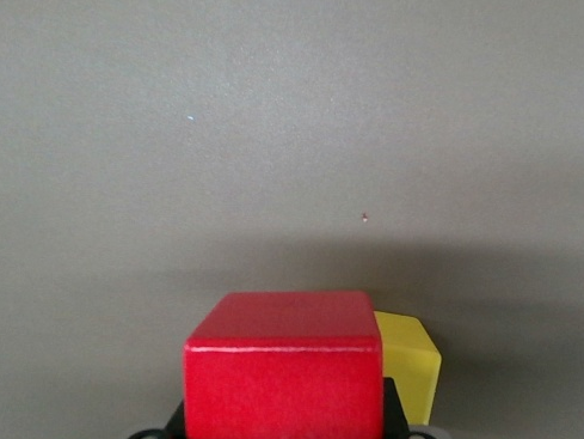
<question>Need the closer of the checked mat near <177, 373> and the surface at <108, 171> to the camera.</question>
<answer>I can't tell, because I don't see any checked mat.</answer>
<question>Give a pixel on the red cube, and its distance along the optical axis in m.</question>
<answer><284, 394>, 0.116 m</answer>
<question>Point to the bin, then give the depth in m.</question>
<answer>I can't see the bin here.</answer>
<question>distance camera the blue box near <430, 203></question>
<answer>I don't see any blue box in this image.</answer>
